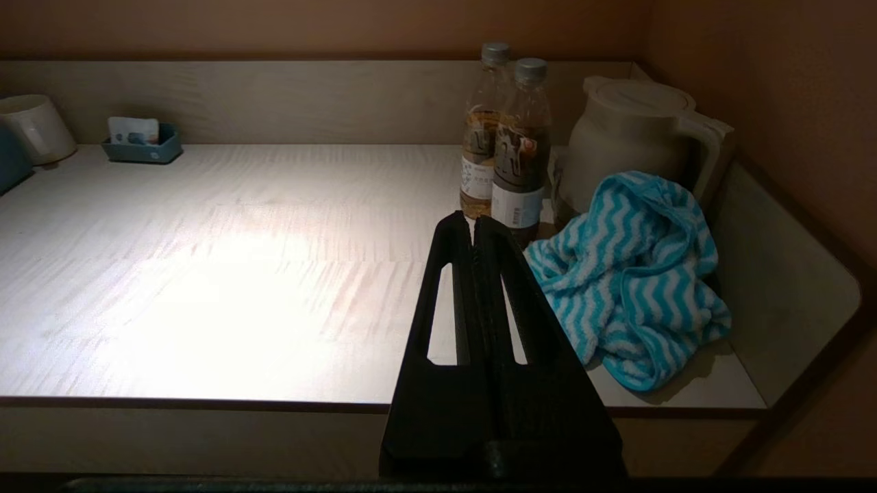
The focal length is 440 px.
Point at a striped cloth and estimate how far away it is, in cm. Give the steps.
Pixel: (622, 266)
Opposite edges: (593, 198), (684, 365)
Span in pixels = √((684 - 593)² + (365 - 198)²) = 190 px
Real span ≈ 18.8 cm
Depth = focal length × real span / span in pixels = 440 × 18.8 / 190 = 43.5 cm
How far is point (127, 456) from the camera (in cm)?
49.8
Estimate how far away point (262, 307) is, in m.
0.522
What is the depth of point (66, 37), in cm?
76.4
